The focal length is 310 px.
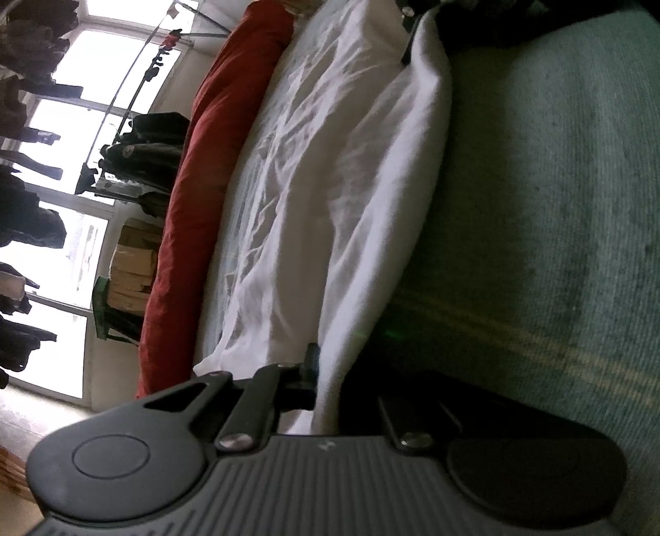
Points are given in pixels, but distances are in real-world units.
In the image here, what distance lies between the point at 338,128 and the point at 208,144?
0.48 metres

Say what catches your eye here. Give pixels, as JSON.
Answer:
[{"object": "white garment", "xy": [330, 185]}]

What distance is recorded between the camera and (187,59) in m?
1.84

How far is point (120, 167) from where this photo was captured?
1141 mm

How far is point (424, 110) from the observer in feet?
0.34

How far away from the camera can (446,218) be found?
10.6 centimetres

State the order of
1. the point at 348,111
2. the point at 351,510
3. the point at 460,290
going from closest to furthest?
the point at 351,510, the point at 460,290, the point at 348,111

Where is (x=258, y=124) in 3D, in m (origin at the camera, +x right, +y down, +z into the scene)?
(-0.127, -0.277, 0.500)

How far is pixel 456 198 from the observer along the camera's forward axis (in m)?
0.10

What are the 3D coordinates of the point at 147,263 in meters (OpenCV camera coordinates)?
(-0.955, -0.073, 1.425)

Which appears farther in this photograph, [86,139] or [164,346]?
[86,139]

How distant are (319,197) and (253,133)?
428 millimetres

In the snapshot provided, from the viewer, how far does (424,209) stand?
10.2cm

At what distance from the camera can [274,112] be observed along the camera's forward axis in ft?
1.34

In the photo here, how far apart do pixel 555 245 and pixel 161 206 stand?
6.106ft

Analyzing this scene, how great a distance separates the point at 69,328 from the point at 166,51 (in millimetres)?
2193

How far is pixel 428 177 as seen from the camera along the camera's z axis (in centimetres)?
10.2

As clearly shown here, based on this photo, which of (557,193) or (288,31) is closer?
(557,193)
